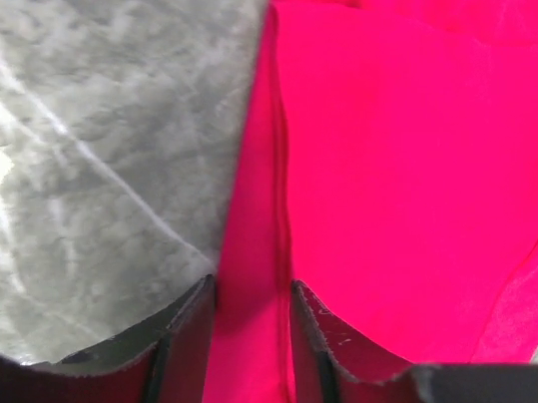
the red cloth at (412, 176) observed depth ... 17.6 centimetres
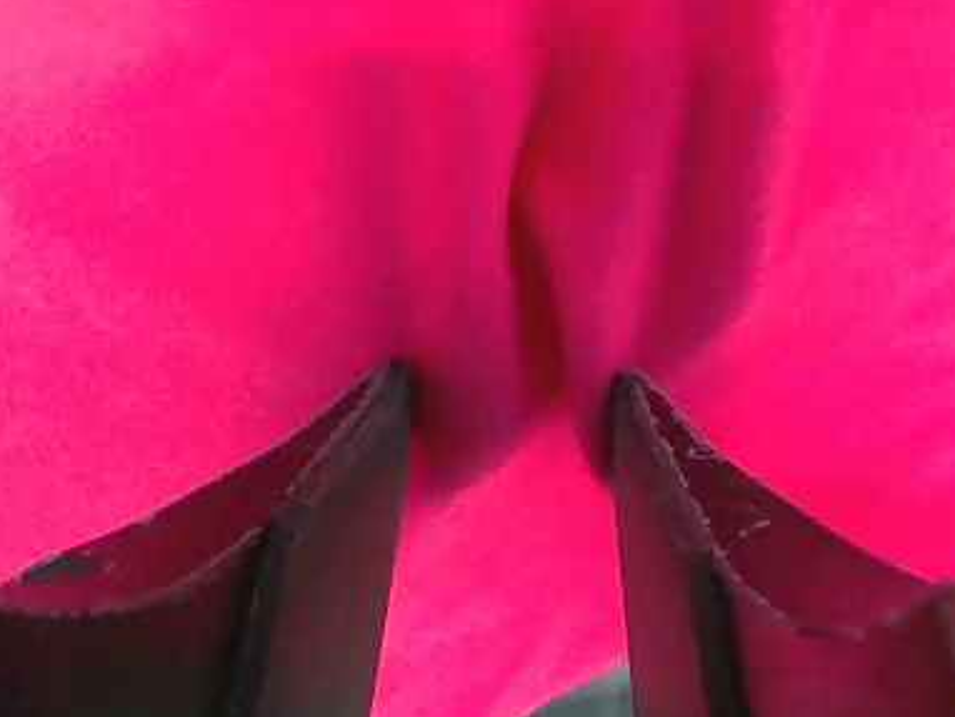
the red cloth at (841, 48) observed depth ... 13.6 centimetres
